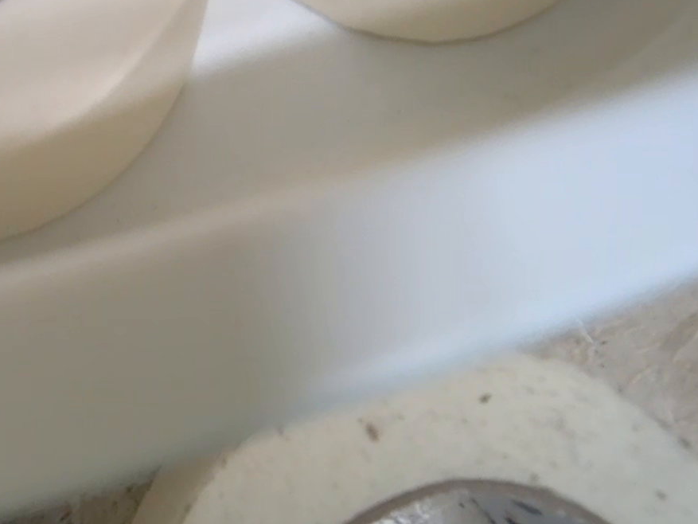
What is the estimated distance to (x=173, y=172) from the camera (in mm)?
107

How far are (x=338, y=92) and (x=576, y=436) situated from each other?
0.076 meters

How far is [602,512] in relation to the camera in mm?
95

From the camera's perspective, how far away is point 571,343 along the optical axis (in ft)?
0.475

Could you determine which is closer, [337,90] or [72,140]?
[72,140]

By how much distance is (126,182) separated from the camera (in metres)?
0.103

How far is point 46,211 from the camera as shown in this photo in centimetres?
9.0

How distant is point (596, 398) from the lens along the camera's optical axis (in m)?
0.098

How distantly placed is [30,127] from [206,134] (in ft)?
0.153

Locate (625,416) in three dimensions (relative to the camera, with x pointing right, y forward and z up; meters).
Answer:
(0.041, 0.100, -0.024)

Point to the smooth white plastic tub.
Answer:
[165,331]

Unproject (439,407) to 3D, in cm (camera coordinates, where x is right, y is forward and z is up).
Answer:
(1.3, 8.6, -2.1)

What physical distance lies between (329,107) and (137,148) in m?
0.042

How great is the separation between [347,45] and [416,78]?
16 mm

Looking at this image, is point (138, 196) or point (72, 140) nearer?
point (72, 140)

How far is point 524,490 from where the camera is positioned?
0.091 metres

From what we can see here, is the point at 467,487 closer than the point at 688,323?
Yes

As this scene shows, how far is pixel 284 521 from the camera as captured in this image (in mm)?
74
